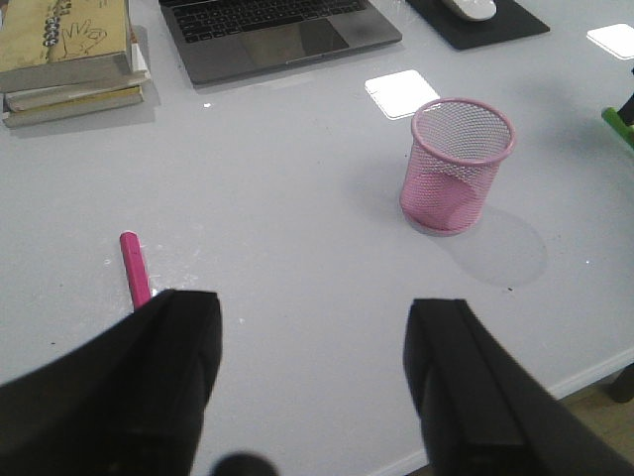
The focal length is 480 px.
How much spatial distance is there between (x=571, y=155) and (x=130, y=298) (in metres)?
0.486

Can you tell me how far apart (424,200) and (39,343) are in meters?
0.350

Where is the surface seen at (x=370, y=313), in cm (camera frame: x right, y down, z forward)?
(4.6, 8.4, 41.7)

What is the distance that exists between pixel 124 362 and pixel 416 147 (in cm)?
37.2

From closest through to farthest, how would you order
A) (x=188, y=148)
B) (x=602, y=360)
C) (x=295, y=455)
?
(x=295, y=455) → (x=602, y=360) → (x=188, y=148)

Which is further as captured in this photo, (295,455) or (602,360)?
(602,360)

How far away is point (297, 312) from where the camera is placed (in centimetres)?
41.7

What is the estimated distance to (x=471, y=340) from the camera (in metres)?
0.096

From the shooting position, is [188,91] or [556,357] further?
[188,91]

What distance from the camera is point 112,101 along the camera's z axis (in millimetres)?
583

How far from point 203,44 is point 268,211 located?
0.310 metres

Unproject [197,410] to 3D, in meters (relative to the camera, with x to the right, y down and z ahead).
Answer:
(-0.023, 0.037, 0.092)

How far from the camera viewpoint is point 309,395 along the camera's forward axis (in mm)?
373

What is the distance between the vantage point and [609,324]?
16.38 inches

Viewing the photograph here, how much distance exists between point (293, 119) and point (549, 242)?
0.310m

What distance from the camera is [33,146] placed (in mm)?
546

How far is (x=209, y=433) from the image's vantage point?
354 millimetres

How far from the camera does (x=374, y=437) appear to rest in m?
0.354

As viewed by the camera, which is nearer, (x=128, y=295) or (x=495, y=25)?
(x=128, y=295)

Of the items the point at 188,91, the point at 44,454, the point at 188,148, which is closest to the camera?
the point at 44,454

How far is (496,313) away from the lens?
0.420 m

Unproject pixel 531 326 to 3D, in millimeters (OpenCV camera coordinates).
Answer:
(180, 93, 413)

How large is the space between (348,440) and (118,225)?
0.957 ft
